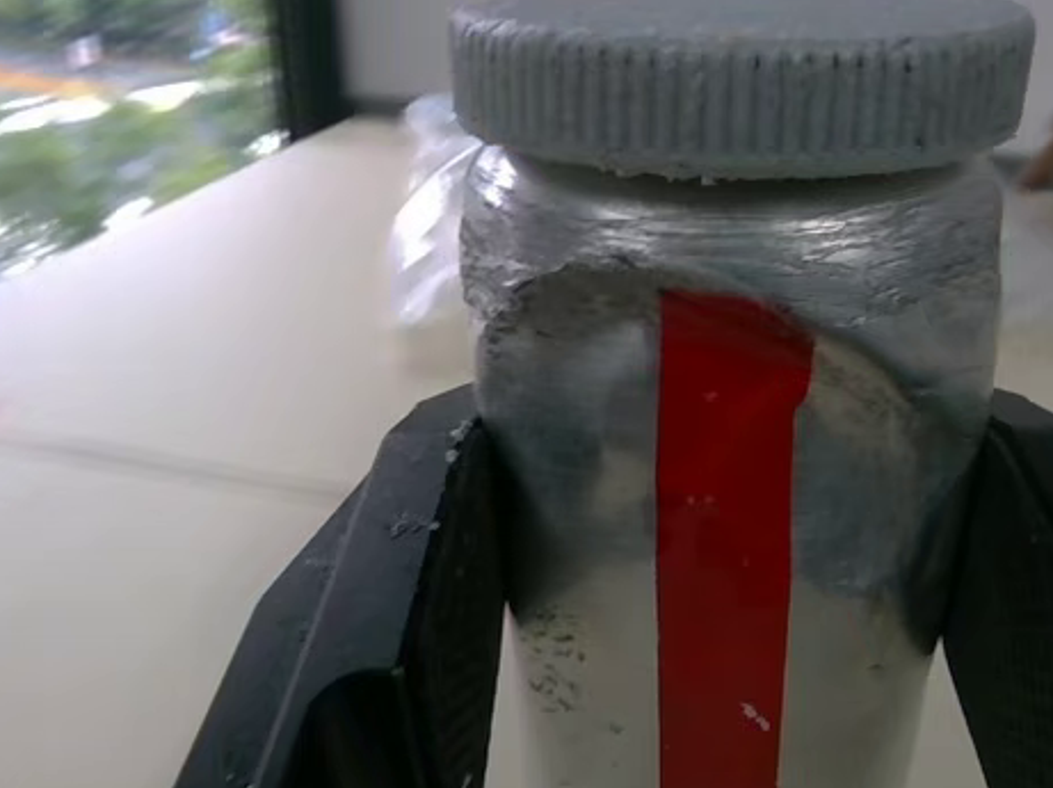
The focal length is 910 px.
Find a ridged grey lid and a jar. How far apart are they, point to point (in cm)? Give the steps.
Ridged grey lid: pixel (743, 71), depth ≈ 5.8 cm
Jar: pixel (725, 537), depth ≈ 7.1 cm
Offset in the image plane ≈ 3.3 cm
Depth offset = 7.1 − 5.8 = 1.3 cm
Straight-line distance = √(offset in the image plane² + depth offset²) = √(3.3² + 1.3²) = 3.5 cm
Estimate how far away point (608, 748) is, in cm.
8.4
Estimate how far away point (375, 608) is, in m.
0.061
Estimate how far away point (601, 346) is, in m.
0.068
